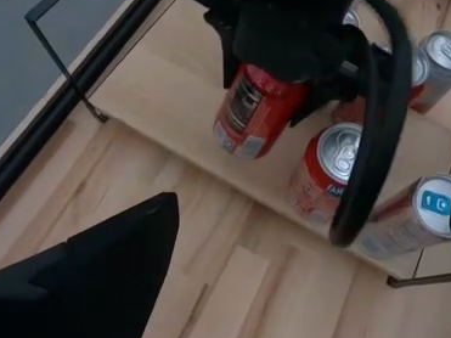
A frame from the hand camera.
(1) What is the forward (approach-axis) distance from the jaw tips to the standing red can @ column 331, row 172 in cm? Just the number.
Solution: 19.0
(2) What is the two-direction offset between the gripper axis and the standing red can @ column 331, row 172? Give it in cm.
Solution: right 2.7, down 7.1
